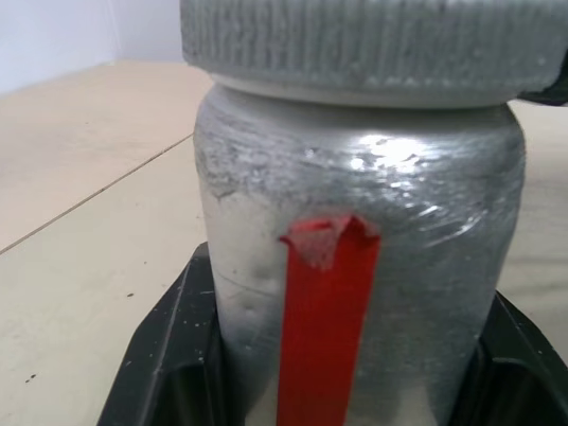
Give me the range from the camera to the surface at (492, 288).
6.0 centimetres
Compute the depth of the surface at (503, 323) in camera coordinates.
6.6 centimetres
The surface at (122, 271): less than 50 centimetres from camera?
yes
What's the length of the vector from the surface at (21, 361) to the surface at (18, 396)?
2.0 centimetres
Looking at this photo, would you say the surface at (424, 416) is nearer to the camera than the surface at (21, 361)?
yes
